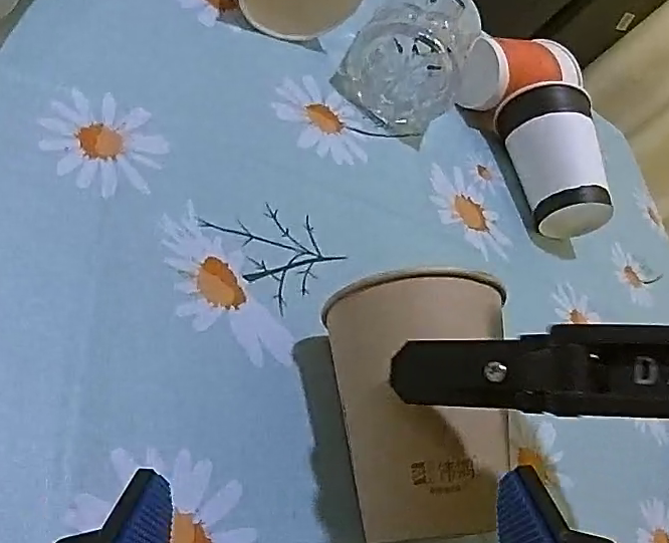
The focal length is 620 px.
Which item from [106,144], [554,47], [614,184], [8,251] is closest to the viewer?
[8,251]

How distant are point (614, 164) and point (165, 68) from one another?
0.490m

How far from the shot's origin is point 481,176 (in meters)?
0.401

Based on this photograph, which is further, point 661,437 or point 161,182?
point 661,437

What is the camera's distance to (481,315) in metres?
0.205

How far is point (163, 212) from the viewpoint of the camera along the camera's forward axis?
23.6 centimetres

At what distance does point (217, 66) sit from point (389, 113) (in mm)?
110

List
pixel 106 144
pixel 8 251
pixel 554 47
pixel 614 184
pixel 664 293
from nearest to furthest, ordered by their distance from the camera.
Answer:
pixel 8 251, pixel 106 144, pixel 554 47, pixel 664 293, pixel 614 184

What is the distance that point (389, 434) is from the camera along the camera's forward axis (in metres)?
0.192

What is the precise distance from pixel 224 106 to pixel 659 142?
111.7 centimetres

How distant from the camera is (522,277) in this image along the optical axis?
368 mm

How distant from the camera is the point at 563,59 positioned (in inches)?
17.30

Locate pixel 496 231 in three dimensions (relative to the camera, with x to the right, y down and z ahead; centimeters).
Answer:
(10.0, -2.6, 37.6)

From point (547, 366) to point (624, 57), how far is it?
1.317m

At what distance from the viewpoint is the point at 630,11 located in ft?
3.799

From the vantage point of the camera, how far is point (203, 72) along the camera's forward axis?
11.52 inches

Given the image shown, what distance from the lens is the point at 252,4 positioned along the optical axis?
32.2cm

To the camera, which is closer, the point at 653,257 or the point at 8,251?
the point at 8,251

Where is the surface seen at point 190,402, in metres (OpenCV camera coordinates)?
(-0.048, 0.044, 0.201)

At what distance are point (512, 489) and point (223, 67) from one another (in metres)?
0.261

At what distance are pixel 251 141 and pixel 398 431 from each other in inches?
6.24

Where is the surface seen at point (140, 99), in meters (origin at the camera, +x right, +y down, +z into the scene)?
(-0.086, -0.077, 0.259)

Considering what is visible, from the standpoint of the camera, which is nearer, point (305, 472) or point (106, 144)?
point (305, 472)
